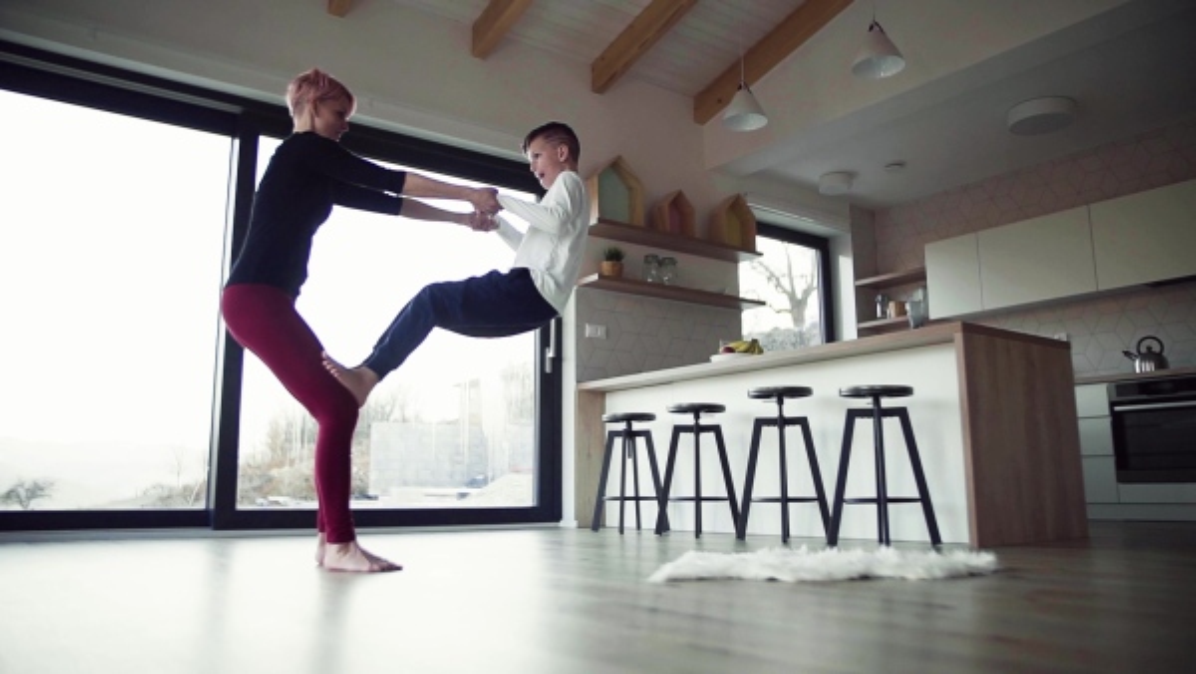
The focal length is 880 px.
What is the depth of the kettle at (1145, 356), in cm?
569.9
